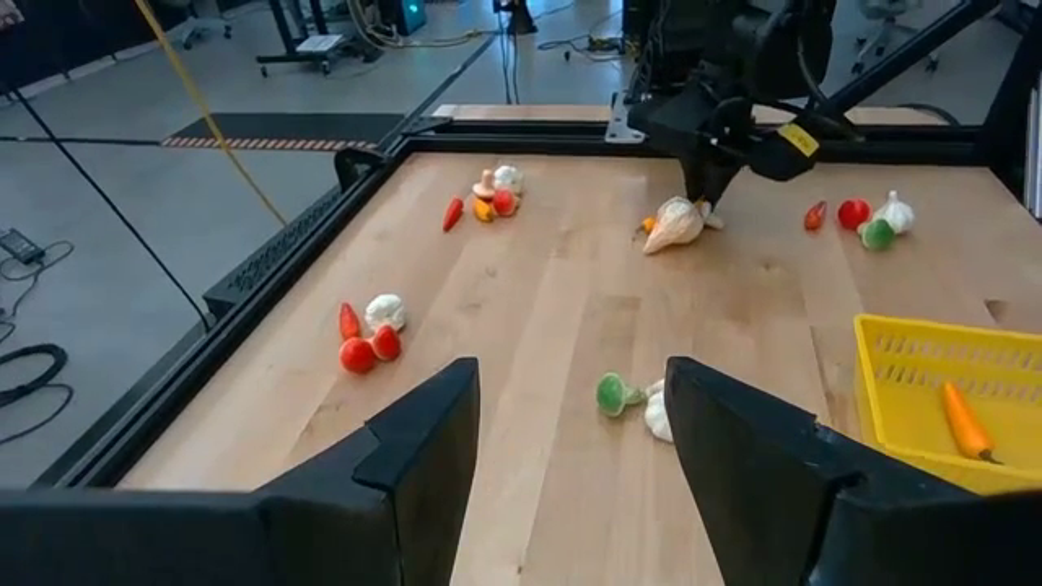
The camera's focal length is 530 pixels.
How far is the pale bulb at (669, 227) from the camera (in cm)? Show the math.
Real size ~ 4.4 cm
Opposite edges: (663, 203), (675, 245)
Apparent size = sqrt((675 - 663)**2 + (245 - 203)**2) = 44 px
Depth = focal length * real size / apparent size = 530 * 4.4 / 44 = 53.0 cm
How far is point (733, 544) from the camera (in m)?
0.081
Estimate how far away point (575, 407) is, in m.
0.394
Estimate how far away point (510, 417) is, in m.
0.393
